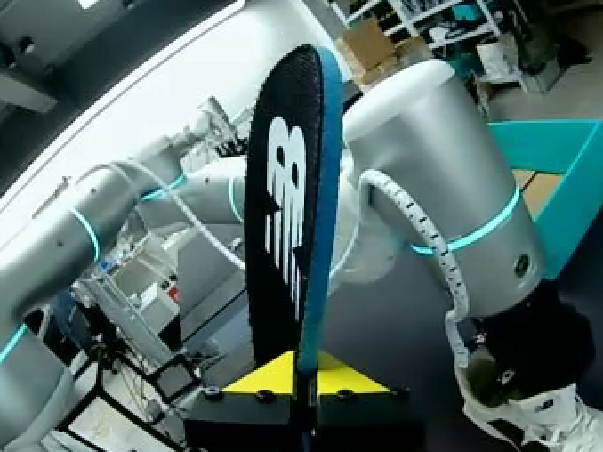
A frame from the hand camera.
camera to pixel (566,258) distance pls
51.5 centimetres

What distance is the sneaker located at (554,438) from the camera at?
26.4 centimetres

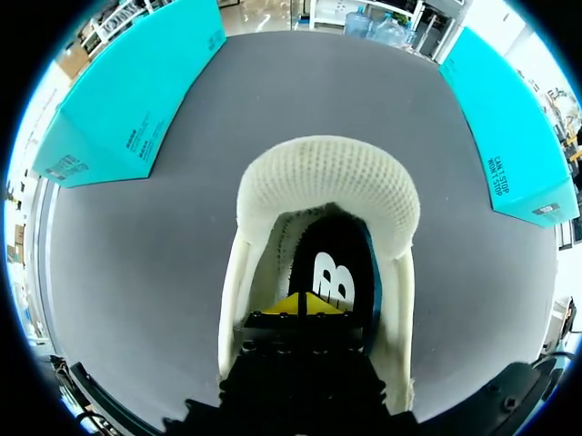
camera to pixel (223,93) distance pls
17.6 centimetres

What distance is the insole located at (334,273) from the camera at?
10.2 centimetres

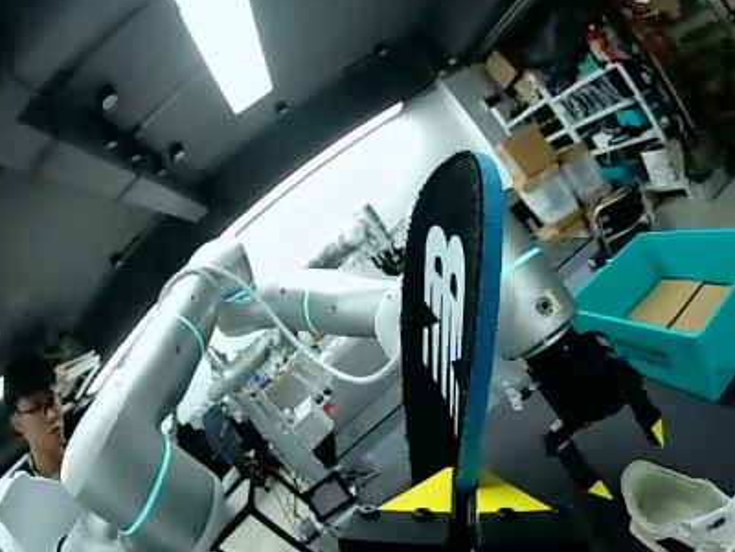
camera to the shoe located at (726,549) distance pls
16.7 centimetres

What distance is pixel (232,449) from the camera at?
209.7 centimetres

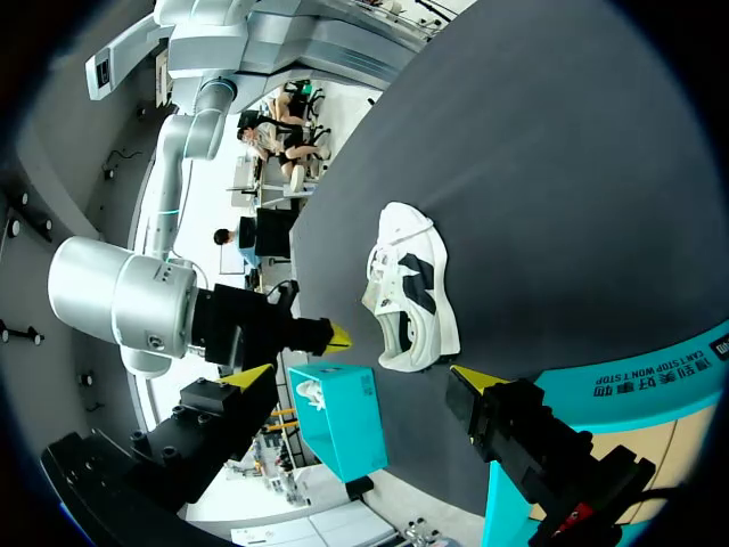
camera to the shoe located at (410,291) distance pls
34.1 centimetres

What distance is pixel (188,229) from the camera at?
278.6 centimetres

